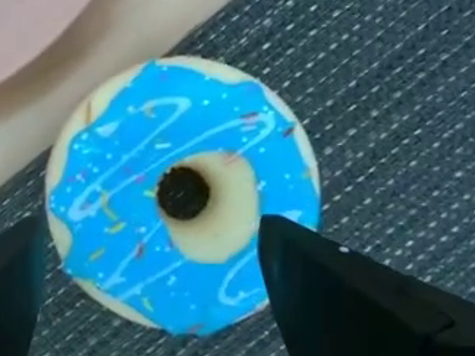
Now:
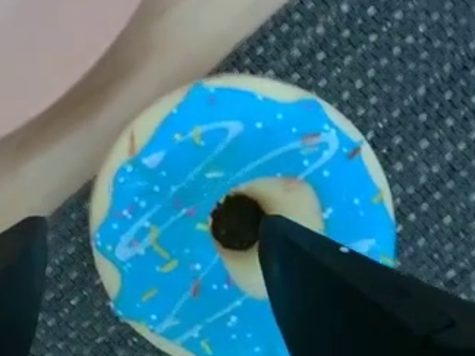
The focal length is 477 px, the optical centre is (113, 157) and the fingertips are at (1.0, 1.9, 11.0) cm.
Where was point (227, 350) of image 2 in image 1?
[166, 307]
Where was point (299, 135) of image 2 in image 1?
[240, 114]
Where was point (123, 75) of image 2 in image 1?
[84, 50]
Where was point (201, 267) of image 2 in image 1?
[146, 230]
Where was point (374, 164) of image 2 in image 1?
[305, 144]
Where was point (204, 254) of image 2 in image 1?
[149, 218]
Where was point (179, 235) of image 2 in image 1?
[127, 200]
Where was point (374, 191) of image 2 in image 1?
[303, 168]
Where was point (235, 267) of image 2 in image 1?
[177, 232]
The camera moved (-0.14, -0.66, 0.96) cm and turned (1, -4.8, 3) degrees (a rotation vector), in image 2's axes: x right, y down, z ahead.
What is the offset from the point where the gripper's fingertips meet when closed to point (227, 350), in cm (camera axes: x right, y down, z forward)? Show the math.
Match in image 1: (166, 307)
Lens distortion: small
With the camera's turn undone = (166, 307) rotated by (-1, 4.8, -3) degrees = (216, 314)
Parallax in y = 314 − 350 = -36 px
Pixels from centre = 314 − 157 = 157 px
Depth = (focal length × move down − pixels from centre × move ahead) / parallax = (477 × (-0.66) − 157 × 0.96) / (-36) = (-314.82 − 150.72) / (-36) = -465.54 / (-36) = 12.9 cm
Right of the camera = (x − centre x) × depth / focal length = (227 − 113) × 12.9 / 477 = 3.1 cm
Down from the camera = (y − centre y) × depth / focal length = (350 − 157) × 12.9 / 477 = 5.2 cm
Offset = (right, down, depth) − fingertips = (3.1, 5.2, 12.9) − (1.0, 1.9, 11.0) = (2.1, 3.3, 1.9) cm
Between the fingers? no
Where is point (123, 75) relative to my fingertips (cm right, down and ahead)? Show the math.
Match in image 1: (84, 50)
Lens distortion: small
With the camera's turn undone = (84, 50) rotated by (-1, 4.8, -3) degrees = (119, 60)
Parallax in y = 60 − 75 = -15 px
Pixels from centre = 60 − 157 = -97 px
Depth = (focal length × move down − pixels from centre × move ahead) / parallax = (477 × (-0.66) − (-97) × 0.96) / (-15) = (-314.82 − (-93.12)) / (-15) = -221.7 / (-15) = 14.8 cm
Right of the camera = (x − centre x) × depth / focal length = (123 − 113) × 14.8 / 477 = 0.3 cm
Down from the camera = (y − centre y) × depth / focal length = (75 − 157) × 14.8 / 477 = -2.5 cm
Offset = (right, down, depth) − fingertips = (0.3, -2.5, 14.8) − (1.0, 1.9, 11.0) = (-0.7, -4.4, 3.8) cm
Between the fingers? no
